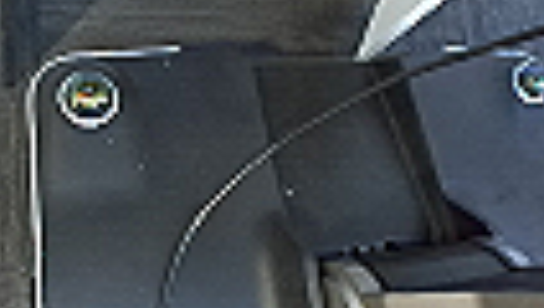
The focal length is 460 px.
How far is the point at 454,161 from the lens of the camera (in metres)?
0.551

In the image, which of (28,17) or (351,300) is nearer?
(351,300)

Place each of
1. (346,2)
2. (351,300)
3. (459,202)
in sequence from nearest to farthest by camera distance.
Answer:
(351,300) → (459,202) → (346,2)

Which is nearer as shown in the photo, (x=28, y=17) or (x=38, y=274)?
(x=38, y=274)

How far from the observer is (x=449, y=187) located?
0.533 m

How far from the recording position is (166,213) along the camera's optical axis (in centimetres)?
41.3

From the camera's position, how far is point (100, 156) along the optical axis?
0.411m

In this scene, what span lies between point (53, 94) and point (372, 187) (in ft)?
1.138

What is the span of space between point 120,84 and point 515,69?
1.635 feet

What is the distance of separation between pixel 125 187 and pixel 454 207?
13.97 inches

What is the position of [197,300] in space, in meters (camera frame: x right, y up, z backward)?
(-0.065, -0.128, -0.391)

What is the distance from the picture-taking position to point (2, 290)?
593mm

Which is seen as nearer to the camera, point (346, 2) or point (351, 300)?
point (351, 300)

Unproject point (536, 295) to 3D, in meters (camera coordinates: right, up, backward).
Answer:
(0.133, -0.071, -0.236)

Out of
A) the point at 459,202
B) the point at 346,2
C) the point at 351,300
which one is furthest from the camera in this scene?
the point at 346,2

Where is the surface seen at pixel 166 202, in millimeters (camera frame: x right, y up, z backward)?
(-97, -45, -416)

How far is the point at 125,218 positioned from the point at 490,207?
404 millimetres

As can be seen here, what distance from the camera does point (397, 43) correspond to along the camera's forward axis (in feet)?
3.093

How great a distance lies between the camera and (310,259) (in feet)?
1.295

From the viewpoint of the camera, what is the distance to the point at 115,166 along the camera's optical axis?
0.413 metres

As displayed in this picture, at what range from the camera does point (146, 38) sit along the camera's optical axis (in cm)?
75.7

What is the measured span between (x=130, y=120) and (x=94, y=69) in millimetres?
61

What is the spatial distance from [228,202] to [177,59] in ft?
0.530
